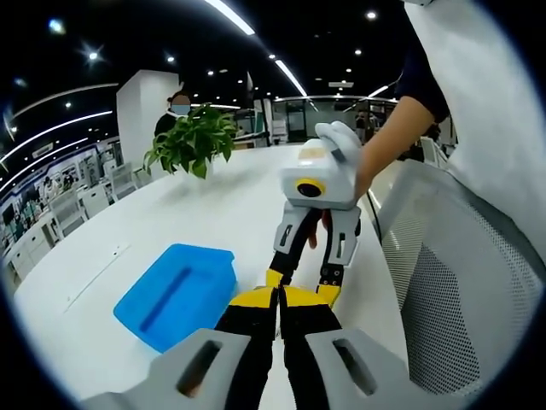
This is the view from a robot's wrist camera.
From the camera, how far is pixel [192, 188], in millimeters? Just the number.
725
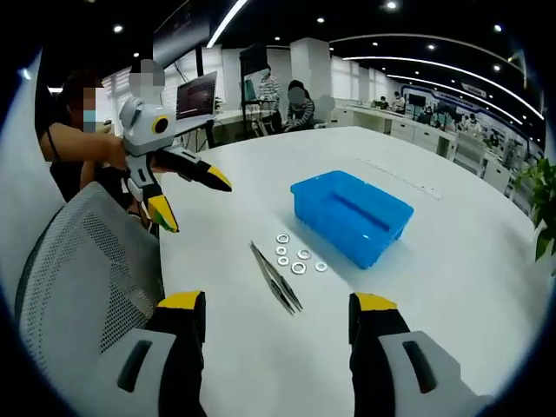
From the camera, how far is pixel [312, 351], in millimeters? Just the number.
136
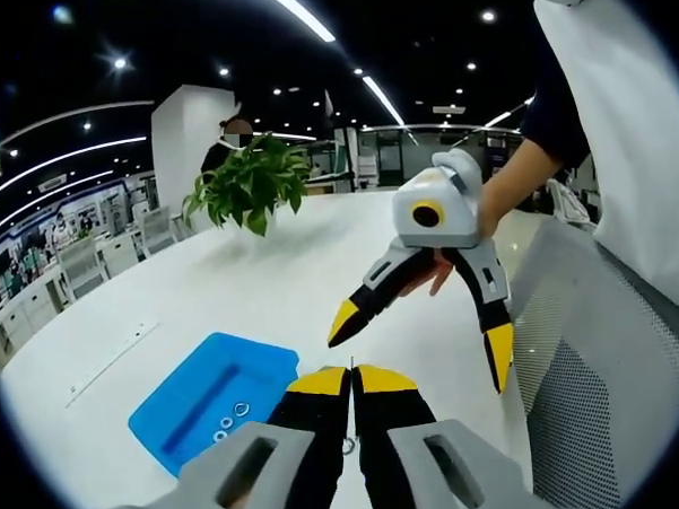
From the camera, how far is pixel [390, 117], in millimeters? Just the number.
5056
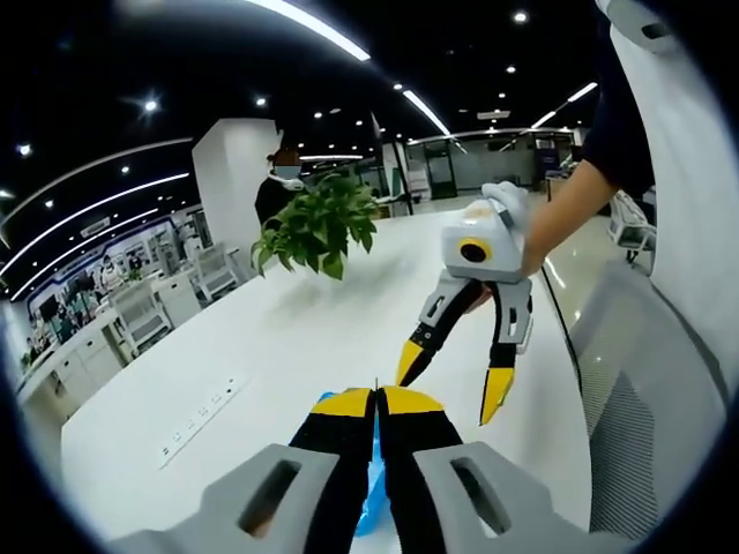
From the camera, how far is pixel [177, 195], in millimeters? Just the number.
3909
